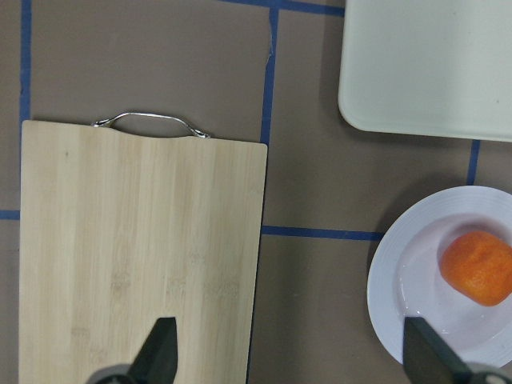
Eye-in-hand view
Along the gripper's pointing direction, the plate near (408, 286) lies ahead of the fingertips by 0.26 metres.
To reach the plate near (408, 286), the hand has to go right.
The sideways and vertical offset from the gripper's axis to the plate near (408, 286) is 0.16 metres right and 0.08 metres down.
